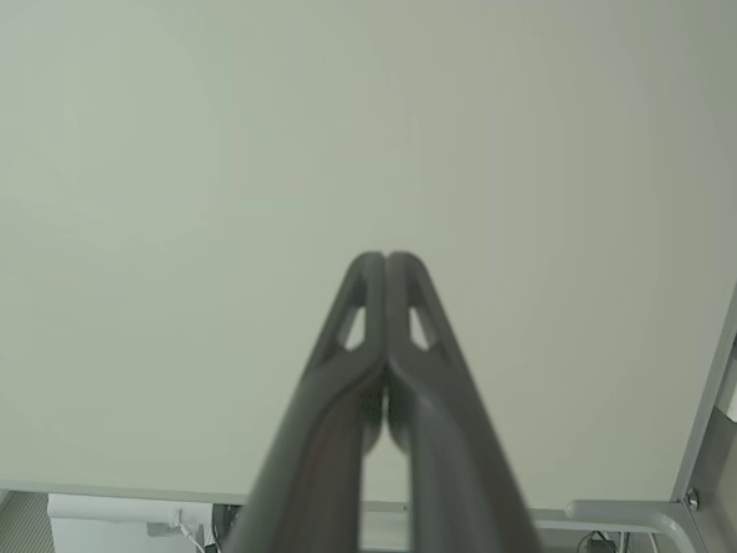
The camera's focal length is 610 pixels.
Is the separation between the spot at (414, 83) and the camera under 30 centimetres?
no
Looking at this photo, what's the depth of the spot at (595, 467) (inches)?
approximately 38.4 inches
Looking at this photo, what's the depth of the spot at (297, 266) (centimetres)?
approximately 82.4 centimetres
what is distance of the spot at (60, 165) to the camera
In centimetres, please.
approximately 76.9 centimetres
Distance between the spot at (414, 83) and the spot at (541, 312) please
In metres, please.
approximately 0.360 metres
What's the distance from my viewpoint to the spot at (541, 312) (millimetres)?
approximately 837 millimetres
